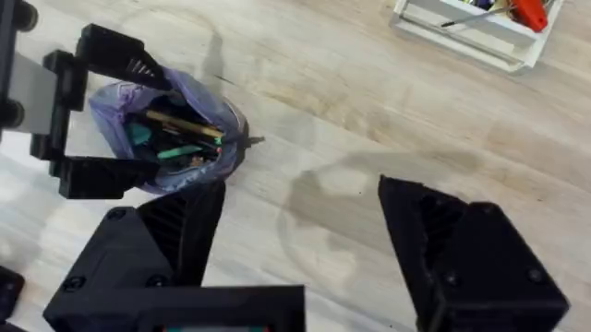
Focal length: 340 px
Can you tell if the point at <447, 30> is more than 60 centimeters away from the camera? No
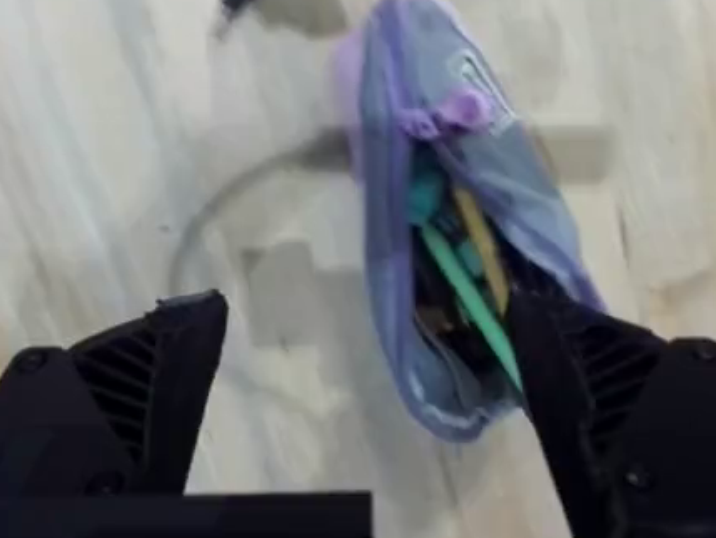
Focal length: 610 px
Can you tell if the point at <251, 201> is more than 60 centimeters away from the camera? No
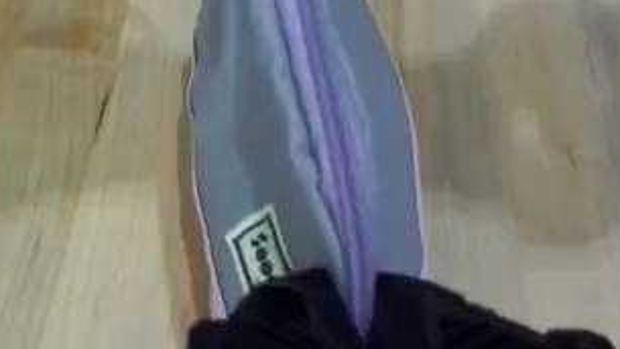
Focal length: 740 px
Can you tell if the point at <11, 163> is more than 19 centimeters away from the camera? Yes
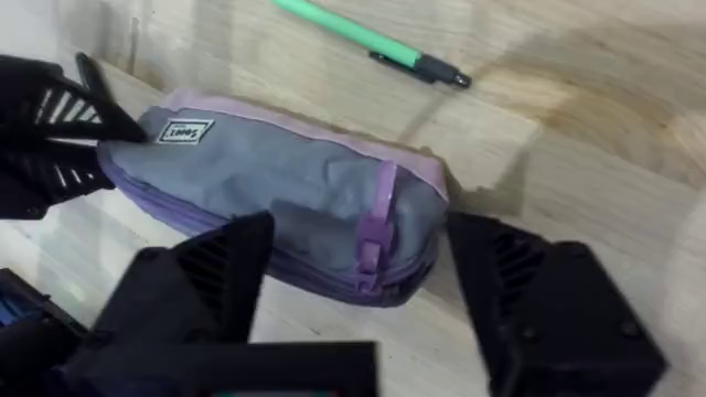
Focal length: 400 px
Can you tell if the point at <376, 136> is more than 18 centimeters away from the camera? Yes
